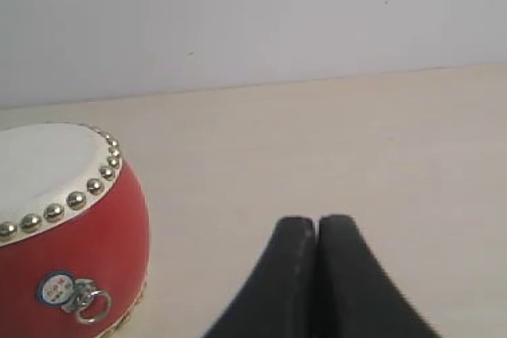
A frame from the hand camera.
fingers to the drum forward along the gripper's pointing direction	19.4 cm
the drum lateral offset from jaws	left: 14.5 cm
